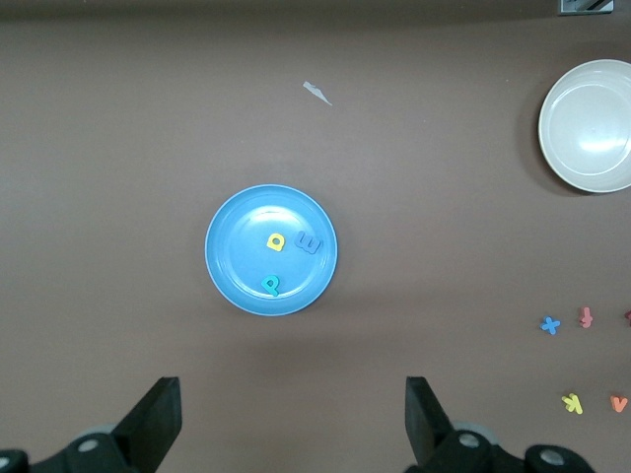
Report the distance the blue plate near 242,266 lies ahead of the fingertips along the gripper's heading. 42.2 centimetres.
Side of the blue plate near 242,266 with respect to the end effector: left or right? Left.
